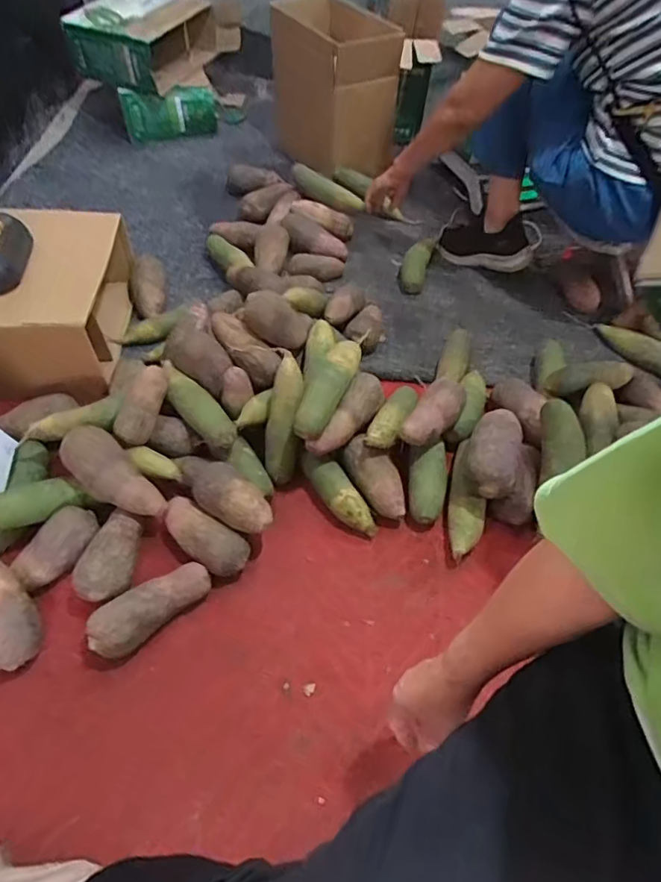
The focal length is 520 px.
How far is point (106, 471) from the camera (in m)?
0.74
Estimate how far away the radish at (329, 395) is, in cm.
80.7
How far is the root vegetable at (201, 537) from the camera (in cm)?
76.3
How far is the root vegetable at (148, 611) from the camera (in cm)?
70.4
